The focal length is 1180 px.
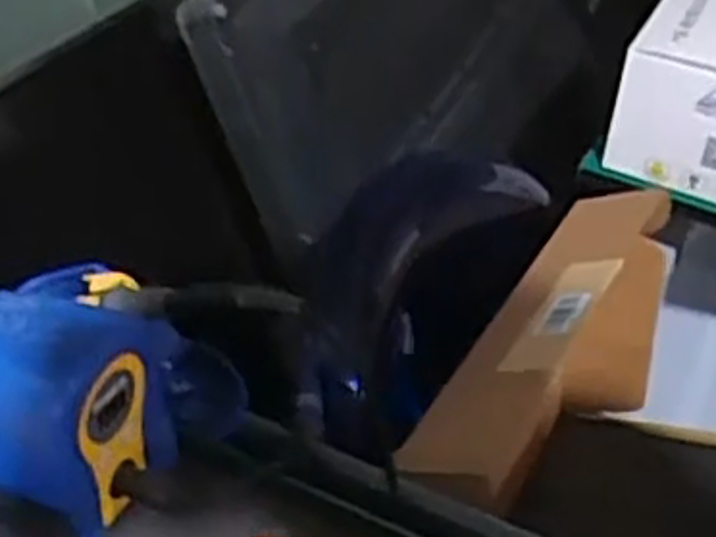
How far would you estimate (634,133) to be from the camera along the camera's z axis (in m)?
1.002

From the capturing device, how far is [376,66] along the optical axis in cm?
120.1

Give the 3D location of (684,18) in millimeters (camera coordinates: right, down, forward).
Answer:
(273, -209, 970)

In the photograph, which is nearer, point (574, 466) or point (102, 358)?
point (102, 358)

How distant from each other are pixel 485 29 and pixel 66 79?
21.02 inches

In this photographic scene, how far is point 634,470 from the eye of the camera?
102.6cm

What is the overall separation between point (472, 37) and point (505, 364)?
597mm

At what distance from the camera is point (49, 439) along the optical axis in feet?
1.805

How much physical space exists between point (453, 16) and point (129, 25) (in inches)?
15.45

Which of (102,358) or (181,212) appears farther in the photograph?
(181,212)

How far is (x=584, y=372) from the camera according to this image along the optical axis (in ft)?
3.537

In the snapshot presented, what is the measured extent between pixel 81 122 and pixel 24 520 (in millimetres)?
537

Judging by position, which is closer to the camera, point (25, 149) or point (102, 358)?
point (102, 358)

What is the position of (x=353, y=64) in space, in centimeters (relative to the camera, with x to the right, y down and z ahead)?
(-0.3, -20.4, 117.8)

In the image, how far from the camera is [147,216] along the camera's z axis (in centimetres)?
110.3

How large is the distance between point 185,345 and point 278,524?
151 mm

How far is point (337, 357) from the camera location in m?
1.131

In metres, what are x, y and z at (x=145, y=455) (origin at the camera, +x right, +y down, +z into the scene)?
(-0.106, 0.094, 0.606)

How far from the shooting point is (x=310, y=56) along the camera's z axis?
1134 millimetres

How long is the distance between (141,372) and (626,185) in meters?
0.578

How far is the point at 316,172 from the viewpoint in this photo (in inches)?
45.57
